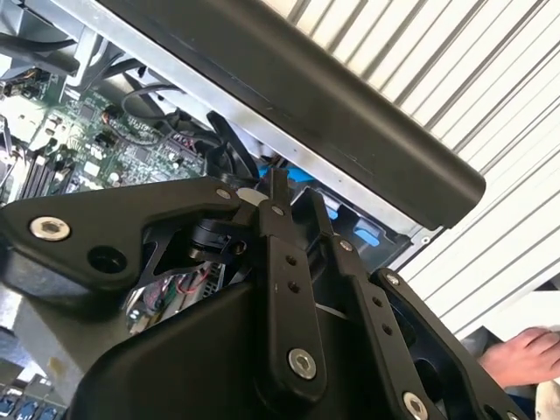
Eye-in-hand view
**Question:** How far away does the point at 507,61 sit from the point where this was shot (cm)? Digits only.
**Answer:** 29.1

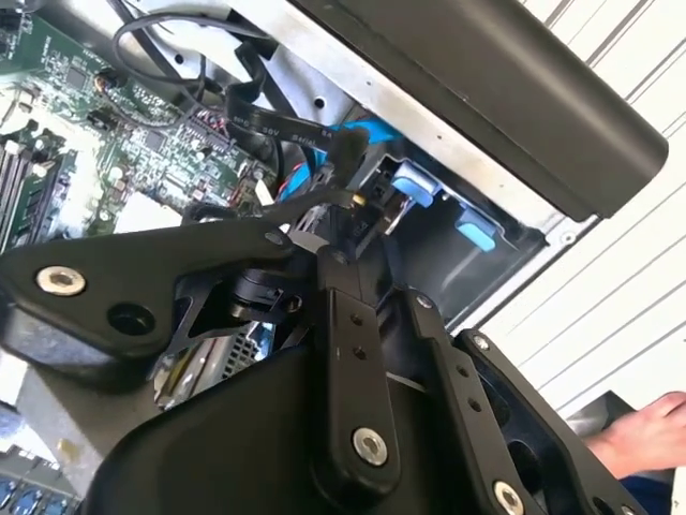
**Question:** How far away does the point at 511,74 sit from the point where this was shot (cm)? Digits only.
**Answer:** 12.6

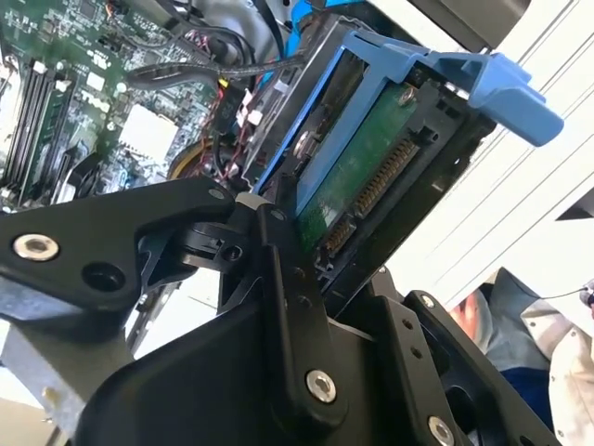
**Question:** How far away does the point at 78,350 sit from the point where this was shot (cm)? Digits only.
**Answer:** 6.5

